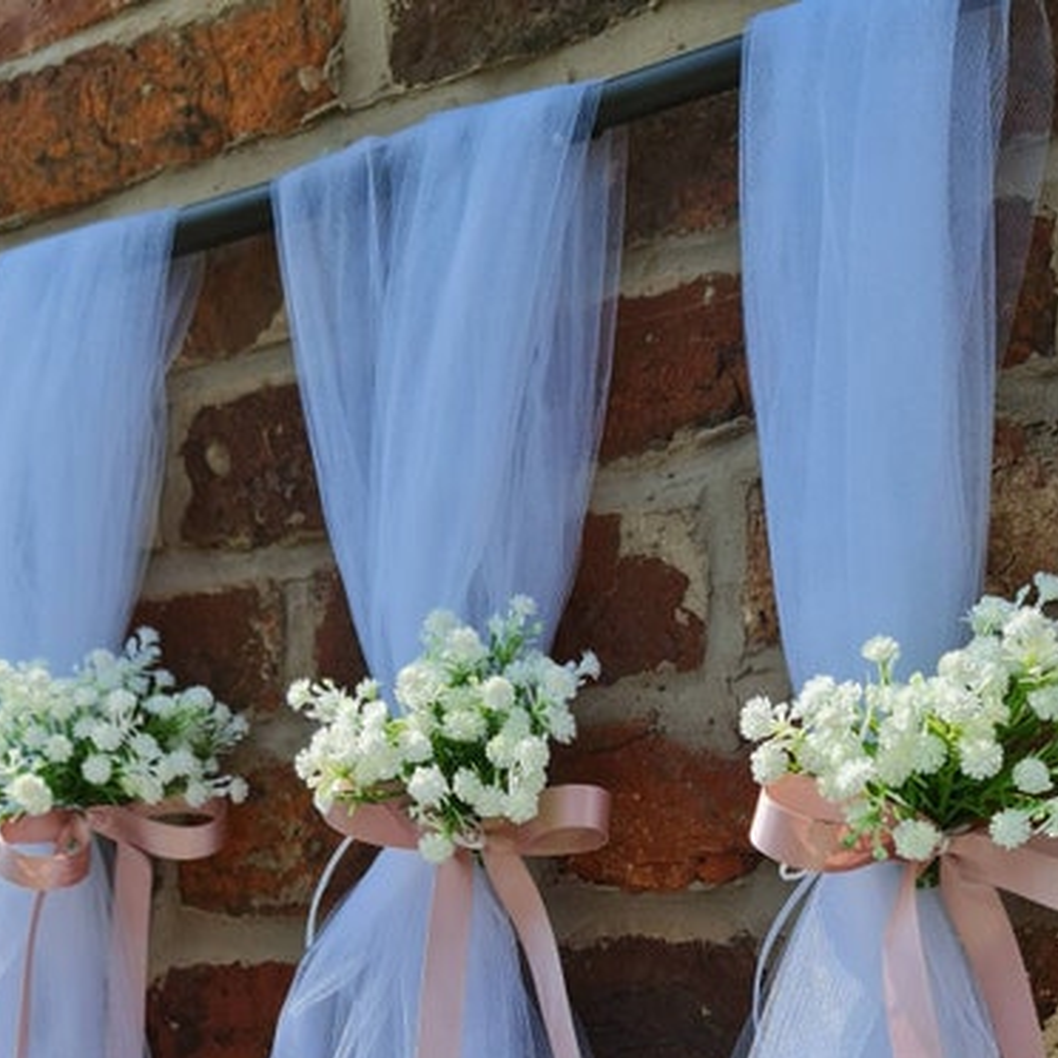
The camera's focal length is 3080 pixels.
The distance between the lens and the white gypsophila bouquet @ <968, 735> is 902 millimetres.
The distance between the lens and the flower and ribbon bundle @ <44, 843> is 1101 millimetres.
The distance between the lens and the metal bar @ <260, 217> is 1108 millimetres.
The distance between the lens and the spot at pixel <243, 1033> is 1131 millimetres.
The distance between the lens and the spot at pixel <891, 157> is 949 millimetres.
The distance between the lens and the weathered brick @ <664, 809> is 1033 millimetres.
